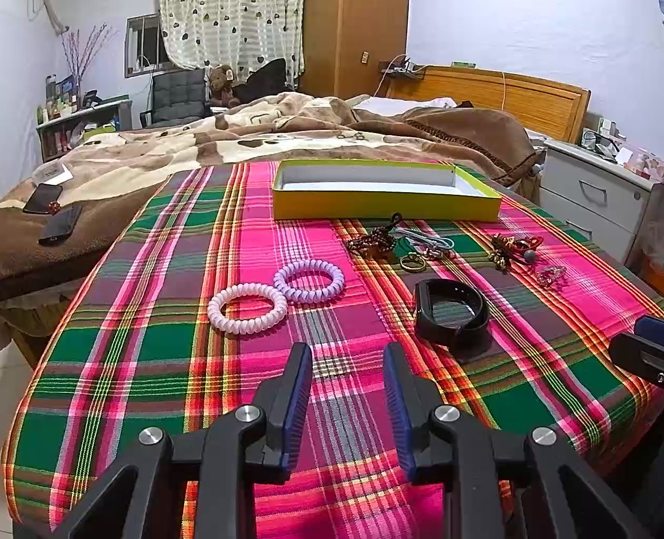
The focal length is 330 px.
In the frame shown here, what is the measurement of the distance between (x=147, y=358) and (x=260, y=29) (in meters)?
2.938

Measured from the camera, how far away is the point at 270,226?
339 mm

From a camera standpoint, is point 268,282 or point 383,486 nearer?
point 383,486

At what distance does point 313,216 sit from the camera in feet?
1.166

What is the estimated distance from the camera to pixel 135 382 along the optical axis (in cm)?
15.7

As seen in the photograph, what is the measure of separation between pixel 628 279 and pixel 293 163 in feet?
1.605

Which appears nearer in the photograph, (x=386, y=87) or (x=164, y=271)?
(x=164, y=271)

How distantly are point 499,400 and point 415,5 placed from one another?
2.570 metres

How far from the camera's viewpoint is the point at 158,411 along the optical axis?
0.473 ft

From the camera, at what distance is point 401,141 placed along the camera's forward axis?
1.107 meters

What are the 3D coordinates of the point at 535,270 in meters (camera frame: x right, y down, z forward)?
(0.205, 0.001, 0.282)

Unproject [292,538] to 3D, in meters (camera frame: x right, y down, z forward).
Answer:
(-0.018, 0.108, 0.097)

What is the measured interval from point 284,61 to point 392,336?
2.845 metres

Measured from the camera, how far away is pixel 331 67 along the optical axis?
76.72 inches

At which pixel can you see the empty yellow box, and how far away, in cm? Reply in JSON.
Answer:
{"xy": [386, 207], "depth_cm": 35.7}

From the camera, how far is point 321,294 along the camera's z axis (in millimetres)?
232

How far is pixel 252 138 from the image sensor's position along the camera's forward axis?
108.2 cm

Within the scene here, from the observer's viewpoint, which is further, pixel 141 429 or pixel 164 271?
pixel 164 271

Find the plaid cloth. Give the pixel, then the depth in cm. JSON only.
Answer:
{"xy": [153, 352], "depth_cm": 17.9}
